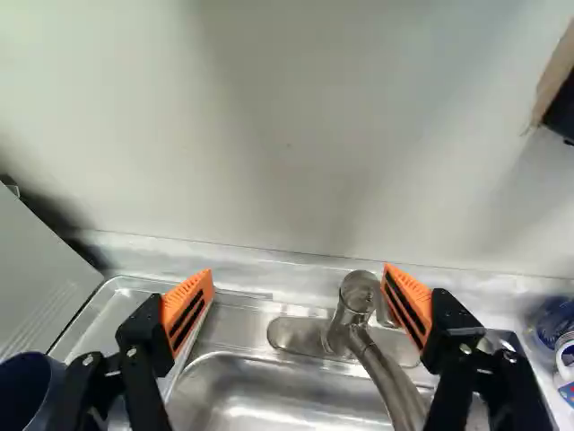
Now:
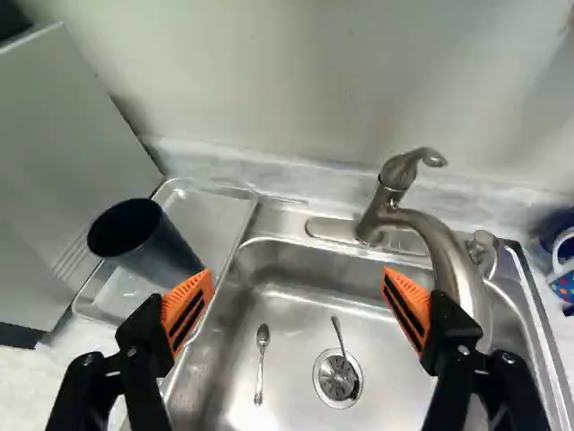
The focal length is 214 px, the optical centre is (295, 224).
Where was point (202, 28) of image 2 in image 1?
[128, 139]
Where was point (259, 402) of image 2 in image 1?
out of view
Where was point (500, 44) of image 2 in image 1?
[455, 149]
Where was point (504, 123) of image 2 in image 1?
[474, 219]
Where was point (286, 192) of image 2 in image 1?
[247, 285]
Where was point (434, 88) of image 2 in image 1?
[390, 190]
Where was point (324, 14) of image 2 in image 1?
[255, 128]
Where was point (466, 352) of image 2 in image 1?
on the gripper
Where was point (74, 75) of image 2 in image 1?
out of view
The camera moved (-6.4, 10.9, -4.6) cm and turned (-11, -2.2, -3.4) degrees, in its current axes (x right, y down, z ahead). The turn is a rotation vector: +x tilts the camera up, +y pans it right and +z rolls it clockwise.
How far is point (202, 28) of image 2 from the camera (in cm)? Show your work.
Same point in image 1: (128, 139)
Lens distortion: small
Corrected for the turn = (128, 139) rotated by (11, 2.2, 3.4) degrees = (131, 80)
Parallax in x = 131 - 202 = -71 px
Pixels from centre = 131 - 295 = -164 px
Depth = (focal length * move right - pixels from centre * move ahead) / parallax = (214 * (-6.4) - (-164) * (-4.6)) / (-71) = (-1369.6 - 754.4) / (-71) = -2124 / (-71) = 29.9 cm
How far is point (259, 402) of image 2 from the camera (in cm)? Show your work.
Same point in image 1: out of view, so can't triangulate
Depth ≈ 46.3 cm
